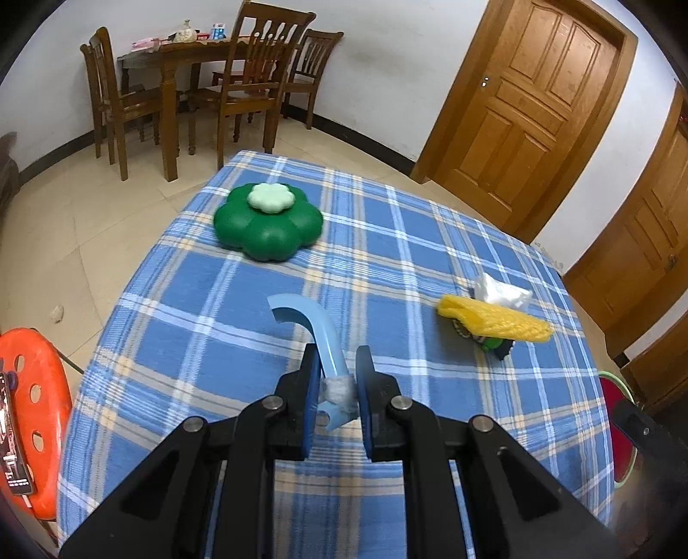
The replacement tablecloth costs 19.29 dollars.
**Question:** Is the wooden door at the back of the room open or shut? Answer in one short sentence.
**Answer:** The wooden door at the back is shut.

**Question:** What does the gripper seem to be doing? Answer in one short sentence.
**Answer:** It seems to be picking up or placing a light blue curved object on the table.

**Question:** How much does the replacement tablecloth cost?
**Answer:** 19.29 dollars

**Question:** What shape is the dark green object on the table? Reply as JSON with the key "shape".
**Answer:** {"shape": "flower-like, with rounded lobes"}

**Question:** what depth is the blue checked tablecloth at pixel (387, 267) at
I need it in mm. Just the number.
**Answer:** 240

